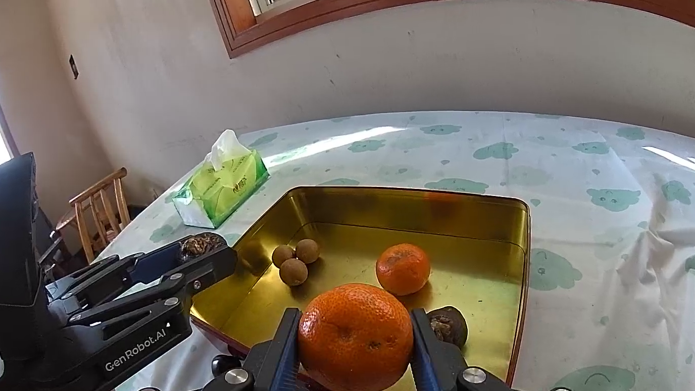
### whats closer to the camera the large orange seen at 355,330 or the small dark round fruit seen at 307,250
the large orange

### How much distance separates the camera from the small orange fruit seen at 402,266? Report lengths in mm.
about 227 millimetres

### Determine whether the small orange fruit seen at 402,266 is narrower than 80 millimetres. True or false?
true

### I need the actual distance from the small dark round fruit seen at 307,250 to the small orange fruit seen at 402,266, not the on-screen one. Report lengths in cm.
about 10.0 centimetres

